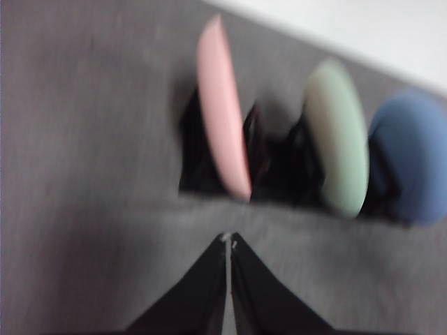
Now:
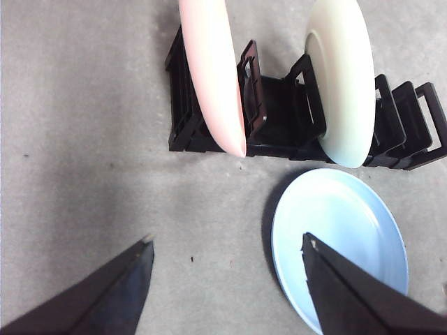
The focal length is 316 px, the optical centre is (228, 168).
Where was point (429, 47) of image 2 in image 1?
hidden
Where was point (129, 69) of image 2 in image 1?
[147, 122]
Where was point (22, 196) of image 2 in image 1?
[40, 228]
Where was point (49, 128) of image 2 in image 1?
[73, 168]
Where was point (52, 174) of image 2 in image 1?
[70, 210]
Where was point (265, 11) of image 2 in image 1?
[267, 81]
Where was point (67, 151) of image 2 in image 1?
[86, 190]
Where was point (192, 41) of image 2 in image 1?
[207, 94]
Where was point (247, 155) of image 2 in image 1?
[251, 202]
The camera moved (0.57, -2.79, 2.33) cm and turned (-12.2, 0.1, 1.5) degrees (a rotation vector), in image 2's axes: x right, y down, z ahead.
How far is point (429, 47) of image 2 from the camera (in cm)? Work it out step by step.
Match in image 1: hidden, so can't triangulate
Depth by eye ≈ 70.9 cm
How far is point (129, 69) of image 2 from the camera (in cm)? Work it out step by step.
Match in image 1: (147, 122)
Lens distortion: small
Without the rotation = (147, 122) rotated by (12.2, -0.1, -1.5) degrees = (140, 52)
Shift in y = 52 - 69 = -17 px
Pixels from centre = 52 - 168 = -116 px
Depth = (focal length × move down - pixels from centre × move ahead) / shift = (316 × (-2.79) - (-116) × 2.33) / (-17) = (-881.64 - (-270.28)) / (-17) = -611.36 / (-17) = 36.0 cm
